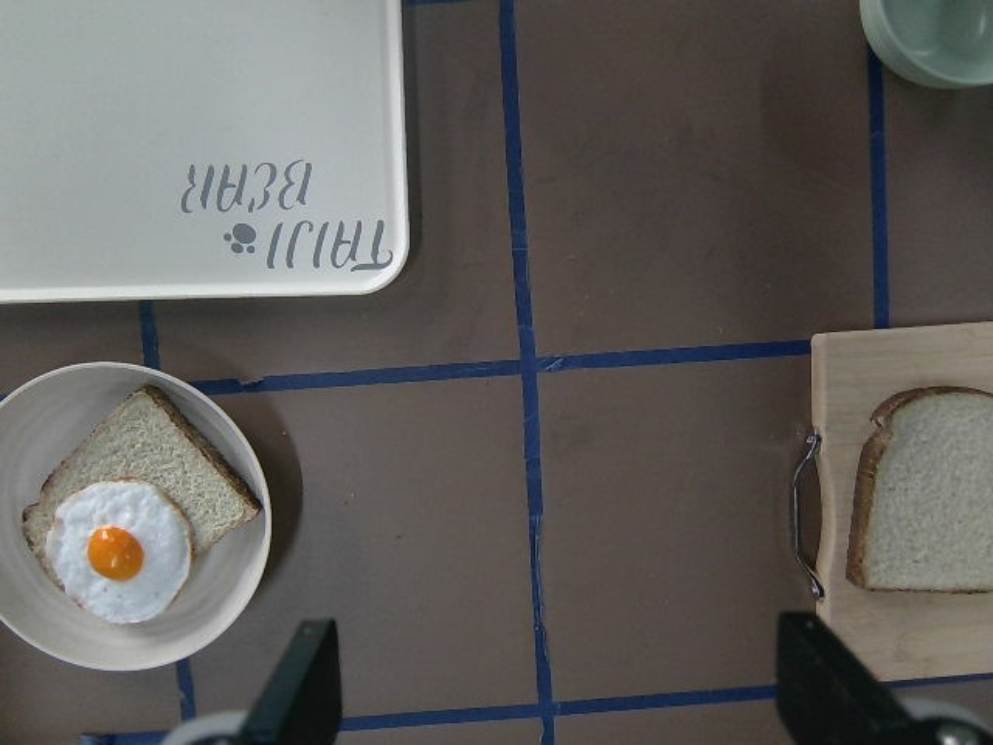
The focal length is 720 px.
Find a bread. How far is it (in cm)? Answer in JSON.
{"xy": [922, 511], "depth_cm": 46.4}
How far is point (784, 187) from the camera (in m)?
0.467
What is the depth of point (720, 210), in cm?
46.8
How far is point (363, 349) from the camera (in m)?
0.471
